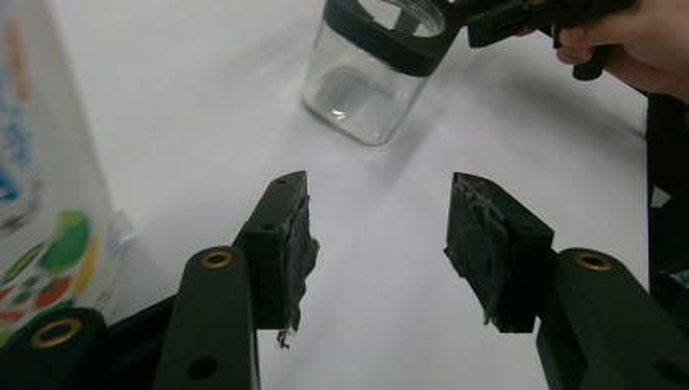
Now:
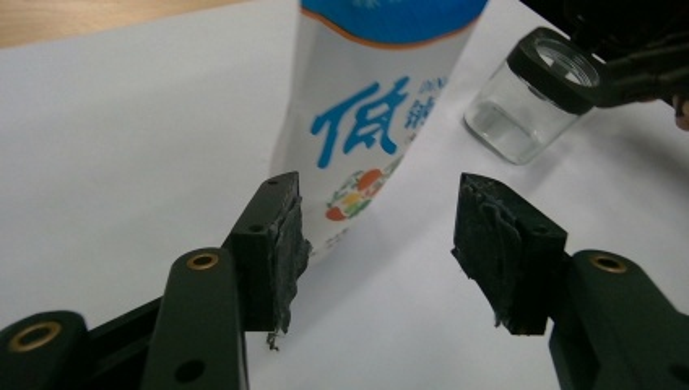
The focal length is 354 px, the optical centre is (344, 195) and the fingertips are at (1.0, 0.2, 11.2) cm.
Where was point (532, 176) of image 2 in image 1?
[397, 156]
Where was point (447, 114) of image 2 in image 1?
[282, 95]
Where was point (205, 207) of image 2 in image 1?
out of view
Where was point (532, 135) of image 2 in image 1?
[396, 100]
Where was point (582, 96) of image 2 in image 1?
[420, 53]
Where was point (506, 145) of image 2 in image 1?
[361, 122]
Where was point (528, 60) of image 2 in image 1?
[348, 16]
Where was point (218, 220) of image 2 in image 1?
out of view
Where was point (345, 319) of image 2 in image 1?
out of view
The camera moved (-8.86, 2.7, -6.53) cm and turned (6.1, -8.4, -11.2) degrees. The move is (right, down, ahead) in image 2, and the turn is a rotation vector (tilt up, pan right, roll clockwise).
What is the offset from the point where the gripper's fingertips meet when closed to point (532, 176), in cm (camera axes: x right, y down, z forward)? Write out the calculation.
Same point in image 1: (397, 156)
Lens distortion: small
With the camera's turn undone = (397, 156) rotated by (-6.1, 8.4, 11.2) degrees = (454, 210)
Parallax in x = 454 − 532 = -78 px
Pixels from centre = 454 − 344 = 110 px
Depth = (focal length × move right − pixels from centre × move ahead) ÷ parallax = (354 × (-8.86) − 110 × (-6.53)) ÷ (-78) = (-3136.44 − (-718.3)) ÷ (-78) = -2418.14 ÷ (-78) = 31.0 cm
Right of the camera = (x − centre x) × depth ÷ focal length = (532 − 344) × 31.0 ÷ 354 = 16.5 cm
Down from the camera = (y − centre y) × depth ÷ focal length = (176 − 195) × 31.0 ÷ 354 = -1.7 cm
Offset = (right, down, depth) − fingertips = (16.5, -1.7, 31.0) − (1.0, 0.2, 11.2) = (15.5, -1.9, 19.8) cm
Between the fingers? no
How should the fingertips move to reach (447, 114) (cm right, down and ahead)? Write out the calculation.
Same point in image 1: (282, 95)
Lens distortion: small
With the camera's turn undone = (282, 95) rotated by (-6.1, 8.4, 11.2) degrees = (351, 131)
Parallax in x = 351 − 447 = -96 px
Pixels from centre = 351 − 344 = 7 px
Depth = (focal length × move right − pixels from centre × move ahead) ÷ parallax = (354 × (-8.86) − 7 × (-6.53)) ÷ (-96) = (-3136.44 − (-45.71)) ÷ (-96) = -3090.73 ÷ (-96) = 32.2 cm
Right of the camera = (x − centre x) × depth ÷ focal length = (447 − 344) × 32.2 ÷ 354 = 9.4 cm
Down from the camera = (y − centre y) × depth ÷ focal length = (114 − 195) × 32.2 ÷ 354 = -7.4 cm
Offset = (right, down, depth) − fingertips = (9.4, -7.4, 32.2) − (1.0, 0.2, 11.2) = (8.4, -7.6, 21.0) cm
Between the fingers? no
